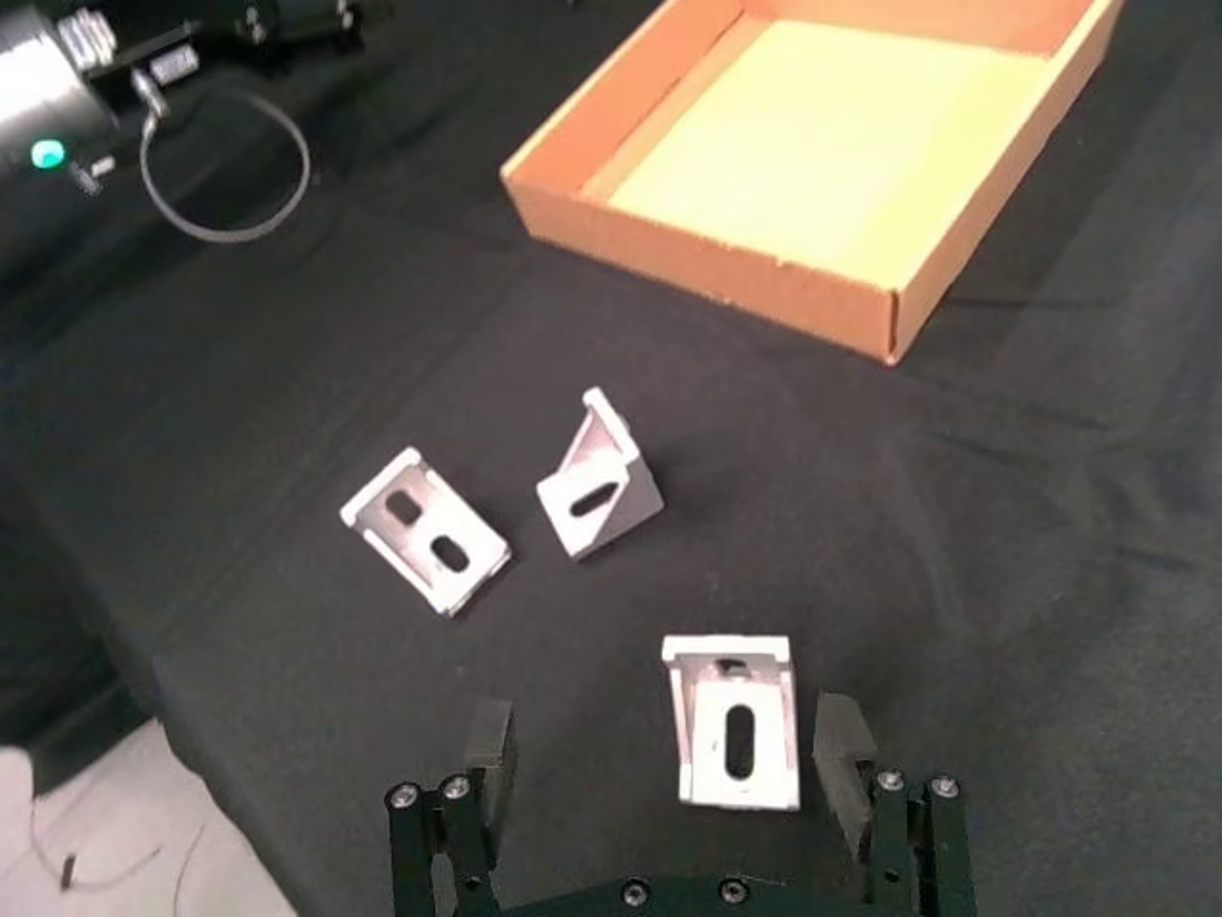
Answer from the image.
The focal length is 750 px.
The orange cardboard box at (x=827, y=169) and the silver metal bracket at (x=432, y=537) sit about 25 centimetres from each other.
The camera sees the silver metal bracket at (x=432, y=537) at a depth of 30 centimetres.
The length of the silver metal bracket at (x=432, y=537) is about 6 centimetres.
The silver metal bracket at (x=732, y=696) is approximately 3 centimetres in width.
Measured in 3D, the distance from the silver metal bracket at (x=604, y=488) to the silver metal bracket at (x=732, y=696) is 10 centimetres.
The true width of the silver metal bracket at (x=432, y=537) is 4 centimetres.
